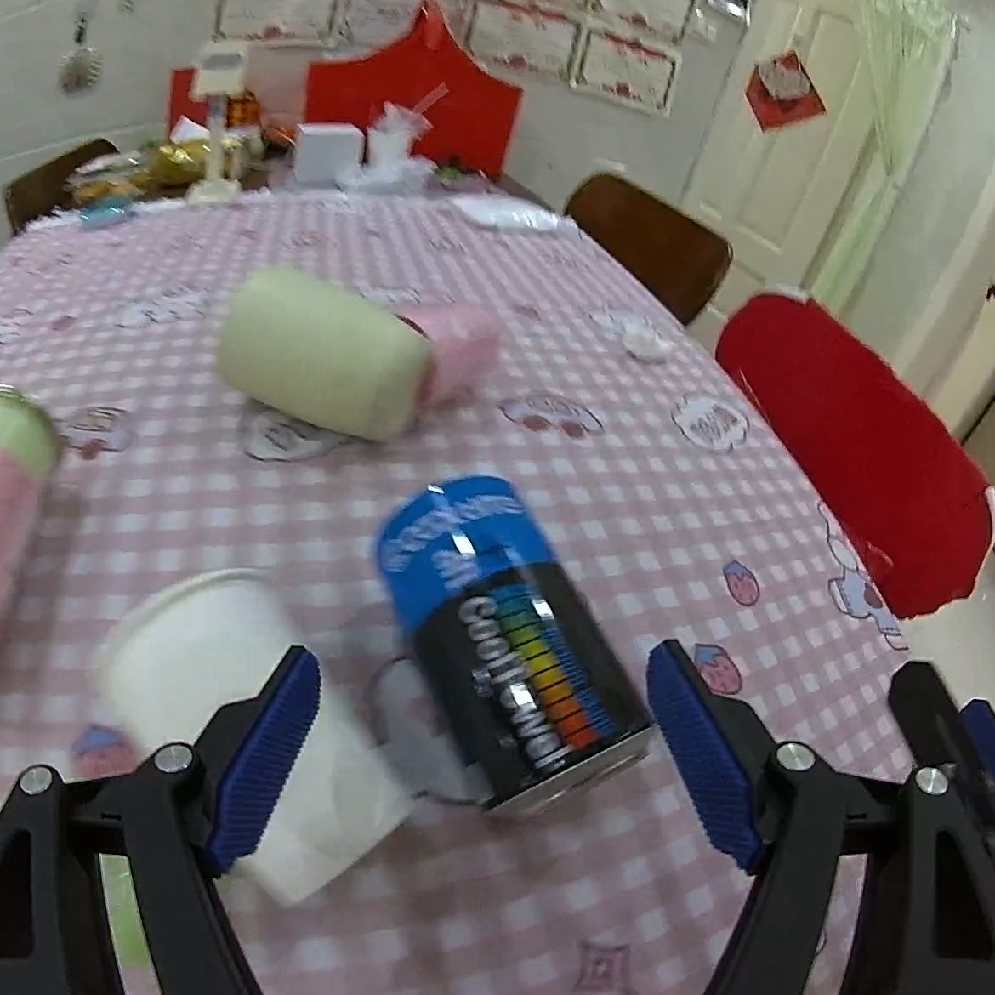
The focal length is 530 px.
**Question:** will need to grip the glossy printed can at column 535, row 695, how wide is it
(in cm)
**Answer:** Looks like 5.7 centimeters.

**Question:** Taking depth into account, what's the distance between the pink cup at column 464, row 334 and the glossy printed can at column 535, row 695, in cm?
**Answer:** Roughly 21.9 centimeters in a straight line.

